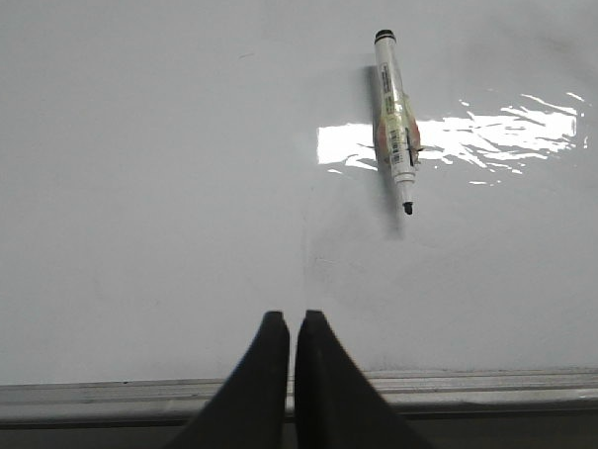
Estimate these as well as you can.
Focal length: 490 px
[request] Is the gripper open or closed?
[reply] The gripper is closed or nearly closed, with only a narrow gap between its fingertips.
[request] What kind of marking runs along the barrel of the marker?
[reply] Dark printed lettering or markings run along the marker's barrel.
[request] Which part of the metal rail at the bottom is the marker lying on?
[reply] The marker isn't lying on the rail; it is up against the white surface above it, pointing downward.
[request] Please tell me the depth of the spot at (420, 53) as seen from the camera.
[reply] 370 mm
